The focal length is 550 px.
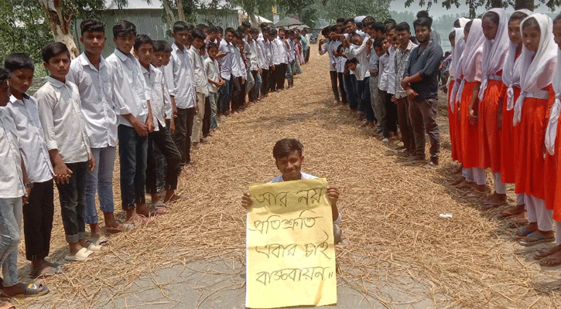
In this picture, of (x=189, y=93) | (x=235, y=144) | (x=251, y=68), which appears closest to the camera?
(x=189, y=93)

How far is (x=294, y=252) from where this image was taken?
3.56 m

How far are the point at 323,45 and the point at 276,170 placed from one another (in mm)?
7660

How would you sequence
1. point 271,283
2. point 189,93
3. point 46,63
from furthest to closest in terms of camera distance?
point 189,93, point 46,63, point 271,283

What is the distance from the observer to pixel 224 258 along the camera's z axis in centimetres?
457

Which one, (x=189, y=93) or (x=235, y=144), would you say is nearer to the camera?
(x=189, y=93)

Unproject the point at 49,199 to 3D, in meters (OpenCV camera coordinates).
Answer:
(-1.82, 0.36, 4.32)

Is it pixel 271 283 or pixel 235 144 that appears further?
pixel 235 144

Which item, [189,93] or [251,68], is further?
[251,68]

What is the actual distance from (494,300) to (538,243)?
122 centimetres

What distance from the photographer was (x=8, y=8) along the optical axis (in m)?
16.5

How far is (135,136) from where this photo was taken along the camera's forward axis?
5371 millimetres

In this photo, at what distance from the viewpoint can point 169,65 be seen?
7.28 metres

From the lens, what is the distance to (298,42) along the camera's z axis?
24.8 metres

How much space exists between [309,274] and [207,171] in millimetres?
4549

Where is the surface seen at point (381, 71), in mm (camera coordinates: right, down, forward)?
(1655, -1358, 8914)

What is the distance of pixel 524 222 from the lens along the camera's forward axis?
201 inches

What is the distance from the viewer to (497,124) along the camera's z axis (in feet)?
17.9

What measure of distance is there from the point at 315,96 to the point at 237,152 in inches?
290

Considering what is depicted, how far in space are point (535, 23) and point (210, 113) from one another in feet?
21.4

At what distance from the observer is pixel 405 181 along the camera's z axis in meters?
6.77

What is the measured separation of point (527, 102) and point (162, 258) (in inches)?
133

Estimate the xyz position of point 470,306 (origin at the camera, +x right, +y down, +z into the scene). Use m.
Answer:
(1.26, 1.01, 3.62)
